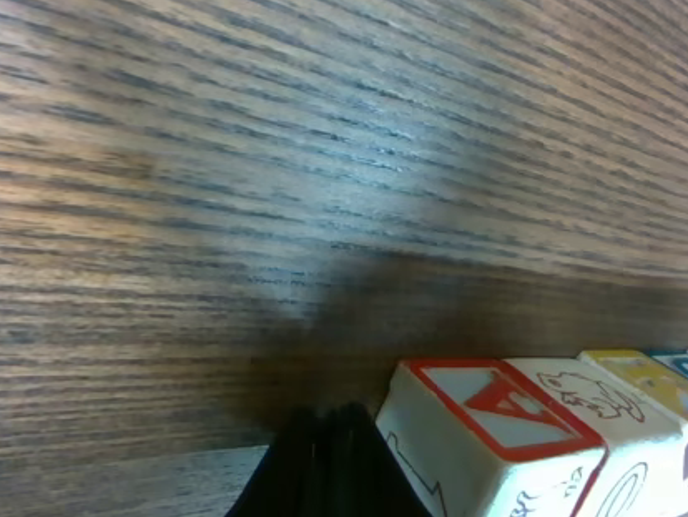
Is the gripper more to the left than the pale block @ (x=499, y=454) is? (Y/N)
Y
